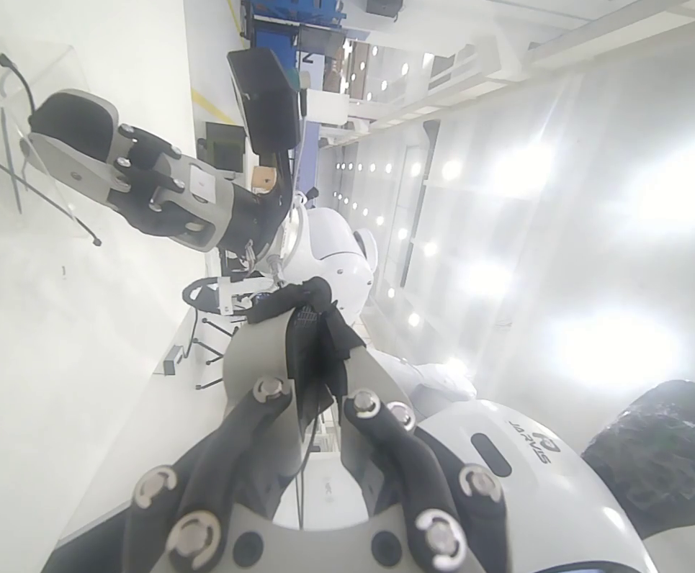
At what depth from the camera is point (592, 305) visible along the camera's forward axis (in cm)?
290.9

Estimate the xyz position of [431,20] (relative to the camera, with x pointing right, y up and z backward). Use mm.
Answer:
(944, 3022, -4167)

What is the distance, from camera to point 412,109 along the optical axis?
6.185m

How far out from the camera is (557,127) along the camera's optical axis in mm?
3831

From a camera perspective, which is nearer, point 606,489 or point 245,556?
point 245,556

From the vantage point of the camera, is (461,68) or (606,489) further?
(461,68)

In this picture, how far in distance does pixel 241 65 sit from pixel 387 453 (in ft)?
0.728

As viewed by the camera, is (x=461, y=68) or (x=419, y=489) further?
(x=461, y=68)

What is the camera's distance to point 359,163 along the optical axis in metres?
7.668

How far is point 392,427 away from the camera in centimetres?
8.4

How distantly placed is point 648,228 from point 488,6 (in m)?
2.899

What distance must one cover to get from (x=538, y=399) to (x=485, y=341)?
1.058 meters

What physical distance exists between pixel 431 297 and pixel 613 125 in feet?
10.481

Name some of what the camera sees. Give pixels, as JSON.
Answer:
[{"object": "thin black zip tie", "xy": [299, 479]}]

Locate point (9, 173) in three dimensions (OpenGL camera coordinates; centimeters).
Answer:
(-23.1, 7.5, -21.2)

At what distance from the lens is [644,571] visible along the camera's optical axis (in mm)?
331

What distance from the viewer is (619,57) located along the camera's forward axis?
10.837 feet

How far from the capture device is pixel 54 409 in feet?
0.800
